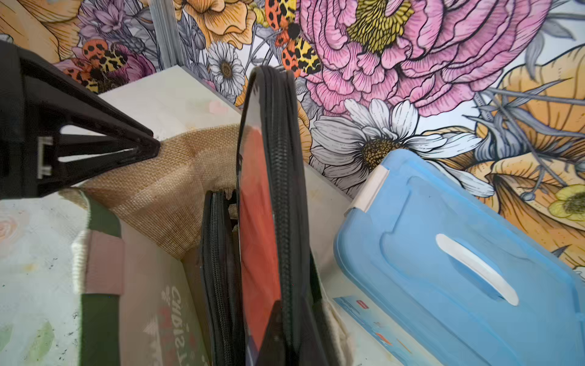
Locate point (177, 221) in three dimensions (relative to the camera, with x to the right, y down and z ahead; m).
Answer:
(-0.138, 0.036, 0.257)

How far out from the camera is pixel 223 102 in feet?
1.843

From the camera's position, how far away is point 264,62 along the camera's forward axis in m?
0.449

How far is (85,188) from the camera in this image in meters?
0.165

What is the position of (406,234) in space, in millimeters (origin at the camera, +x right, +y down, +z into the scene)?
(157, 54, 270)

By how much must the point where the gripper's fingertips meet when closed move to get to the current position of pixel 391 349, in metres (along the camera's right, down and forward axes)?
(0.167, 0.189, 0.234)

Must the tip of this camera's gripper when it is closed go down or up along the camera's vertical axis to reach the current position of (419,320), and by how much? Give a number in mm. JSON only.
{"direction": "down", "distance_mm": 79}

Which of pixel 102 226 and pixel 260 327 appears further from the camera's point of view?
pixel 102 226

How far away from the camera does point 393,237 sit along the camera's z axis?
0.860 ft

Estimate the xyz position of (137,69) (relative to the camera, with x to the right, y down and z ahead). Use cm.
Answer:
(-39.6, -29.8, 54.0)

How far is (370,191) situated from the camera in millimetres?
289

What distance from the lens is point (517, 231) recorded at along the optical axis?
1.051 feet

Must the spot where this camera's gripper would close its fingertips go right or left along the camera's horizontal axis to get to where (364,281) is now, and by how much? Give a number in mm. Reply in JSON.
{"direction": "right", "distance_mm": 86}

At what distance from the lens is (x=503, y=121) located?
10.95 inches

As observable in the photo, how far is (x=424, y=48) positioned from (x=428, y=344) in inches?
13.43

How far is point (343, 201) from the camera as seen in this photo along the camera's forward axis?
0.500m

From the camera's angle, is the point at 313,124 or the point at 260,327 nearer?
the point at 260,327

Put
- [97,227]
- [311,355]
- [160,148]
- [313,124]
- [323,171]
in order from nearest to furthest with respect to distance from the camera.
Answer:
[311,355] → [97,227] → [160,148] → [313,124] → [323,171]

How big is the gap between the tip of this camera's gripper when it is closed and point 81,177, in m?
0.172

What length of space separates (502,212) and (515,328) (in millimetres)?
184

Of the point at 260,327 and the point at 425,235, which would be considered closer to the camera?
the point at 260,327

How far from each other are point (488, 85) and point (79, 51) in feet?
2.485

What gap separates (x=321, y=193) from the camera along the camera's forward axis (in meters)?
0.495

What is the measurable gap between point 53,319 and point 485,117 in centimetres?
64.1

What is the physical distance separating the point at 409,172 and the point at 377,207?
102mm

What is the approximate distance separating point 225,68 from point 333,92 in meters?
0.301

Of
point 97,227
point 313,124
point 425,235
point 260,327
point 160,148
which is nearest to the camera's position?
point 260,327
